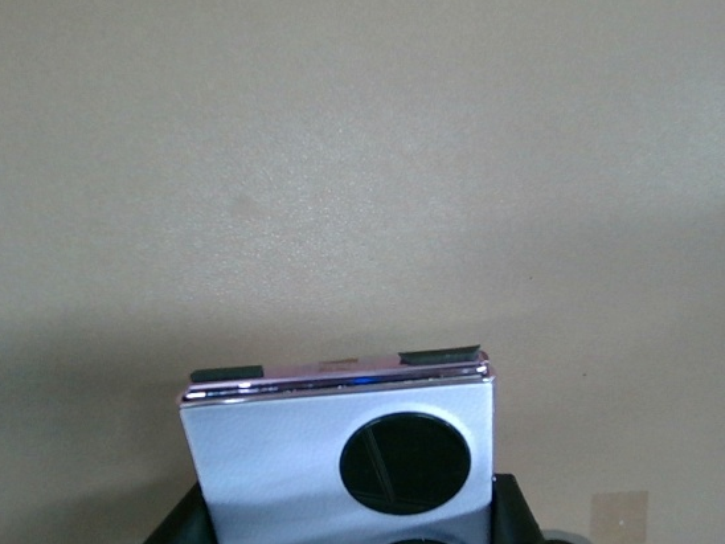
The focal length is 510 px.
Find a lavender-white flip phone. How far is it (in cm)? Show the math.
Position in the image: (348, 483)
Edges: (199, 477), (491, 477)
Size in pixels = 491 - 199 = 292 px
True size ≈ 7.4 cm
Distance from the camera = focal length × true size / size in pixels = 510 × 7.4 / 292 = 12.9 cm
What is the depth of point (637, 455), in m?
0.224
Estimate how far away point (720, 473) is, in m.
0.238
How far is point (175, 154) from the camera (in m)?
0.169
